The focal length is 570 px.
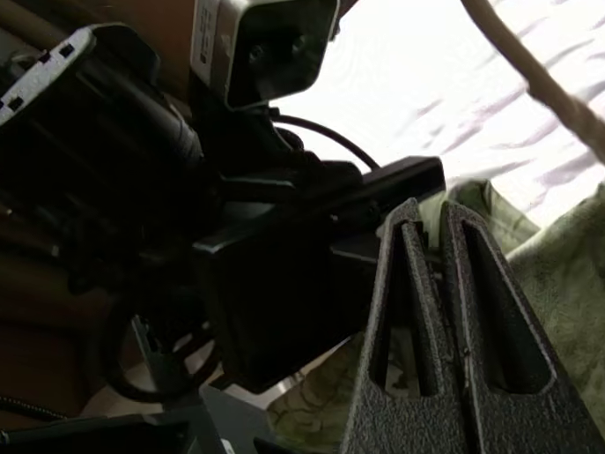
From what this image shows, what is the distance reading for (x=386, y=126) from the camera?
735mm

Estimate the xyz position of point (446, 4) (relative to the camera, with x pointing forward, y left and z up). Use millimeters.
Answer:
(749, -194, 299)

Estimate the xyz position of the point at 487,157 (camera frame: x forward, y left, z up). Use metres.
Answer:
(0.621, -0.209, 0.079)

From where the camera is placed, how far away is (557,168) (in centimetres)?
56.1

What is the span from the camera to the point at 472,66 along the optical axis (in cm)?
68.1

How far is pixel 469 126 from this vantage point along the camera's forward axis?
65.1 cm

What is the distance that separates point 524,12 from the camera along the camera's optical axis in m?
0.660

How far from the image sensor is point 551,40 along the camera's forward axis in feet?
2.037

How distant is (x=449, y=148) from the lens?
2.155 feet

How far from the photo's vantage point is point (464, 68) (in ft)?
2.255

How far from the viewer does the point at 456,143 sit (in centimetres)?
65.4
